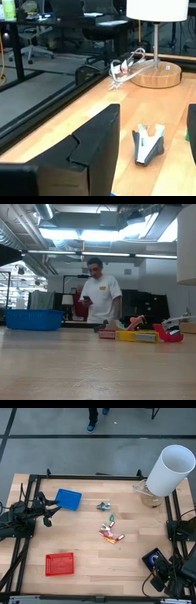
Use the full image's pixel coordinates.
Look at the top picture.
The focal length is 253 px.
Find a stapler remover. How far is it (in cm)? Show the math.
Position in the image: (148, 144)
Opposite edges: (134, 145), (163, 145)
Apparent size = 163 - 134 = 29 px
Real size ~ 4.7 cm
Depth = focal length * real size / apparent size = 253 * 4.7 / 29 = 41.0 cm
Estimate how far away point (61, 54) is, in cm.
402.0
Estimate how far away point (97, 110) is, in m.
0.54
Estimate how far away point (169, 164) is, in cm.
37.5
